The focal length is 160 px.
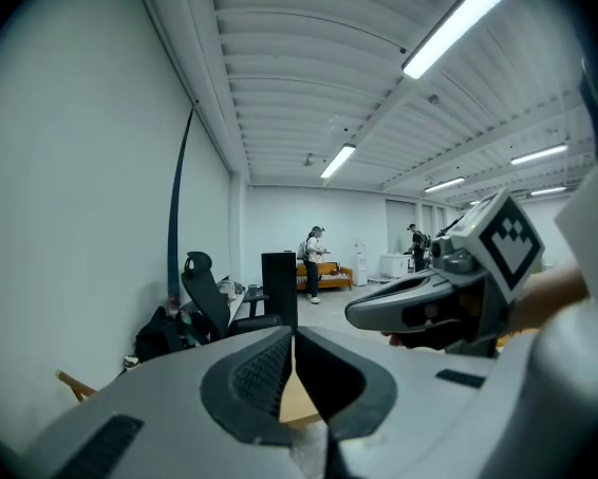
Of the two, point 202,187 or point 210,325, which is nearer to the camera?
point 210,325

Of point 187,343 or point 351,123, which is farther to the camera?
point 351,123

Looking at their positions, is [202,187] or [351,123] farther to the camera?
[351,123]

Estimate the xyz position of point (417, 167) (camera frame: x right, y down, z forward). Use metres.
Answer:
(2.819, -1.710, 3.148)

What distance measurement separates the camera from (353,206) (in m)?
4.458

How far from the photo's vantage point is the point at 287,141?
100.65 inches

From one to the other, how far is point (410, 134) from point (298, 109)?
6.193 feet

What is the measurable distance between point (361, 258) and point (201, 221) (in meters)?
3.907

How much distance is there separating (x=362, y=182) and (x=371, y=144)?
1987 mm

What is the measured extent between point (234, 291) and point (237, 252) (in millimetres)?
876

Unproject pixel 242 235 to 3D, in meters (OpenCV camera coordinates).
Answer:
(-1.139, -0.090, 3.093)

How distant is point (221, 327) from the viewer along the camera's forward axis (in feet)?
3.133

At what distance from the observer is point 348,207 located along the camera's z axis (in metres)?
4.420

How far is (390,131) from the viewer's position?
2137 mm

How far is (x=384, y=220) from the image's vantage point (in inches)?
182.02

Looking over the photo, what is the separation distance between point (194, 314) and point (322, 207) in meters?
3.822

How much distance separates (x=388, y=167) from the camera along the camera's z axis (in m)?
3.400

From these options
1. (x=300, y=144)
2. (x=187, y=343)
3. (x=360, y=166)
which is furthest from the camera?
(x=360, y=166)

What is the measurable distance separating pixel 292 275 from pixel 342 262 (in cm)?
275.3

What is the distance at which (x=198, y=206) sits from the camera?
1.582 meters

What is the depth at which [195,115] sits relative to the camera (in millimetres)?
1259

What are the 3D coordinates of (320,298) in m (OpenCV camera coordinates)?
(0.469, 1.258, 3.249)

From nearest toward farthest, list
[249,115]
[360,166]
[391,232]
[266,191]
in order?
[249,115]
[360,166]
[266,191]
[391,232]
